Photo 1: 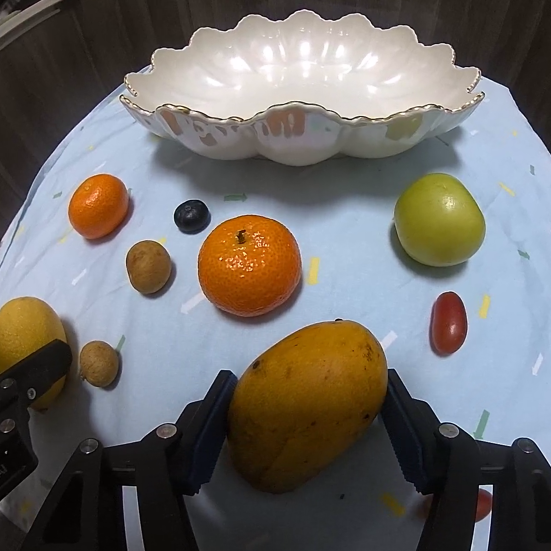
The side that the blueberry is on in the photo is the left.
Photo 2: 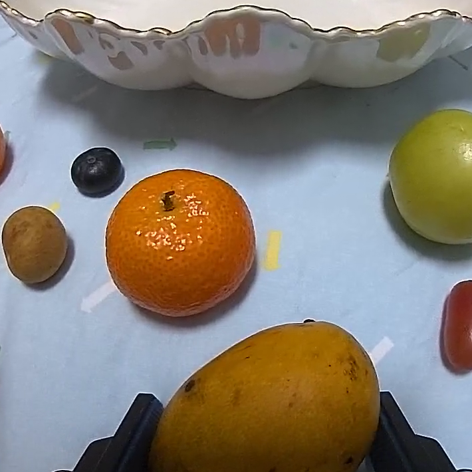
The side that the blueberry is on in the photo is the left.
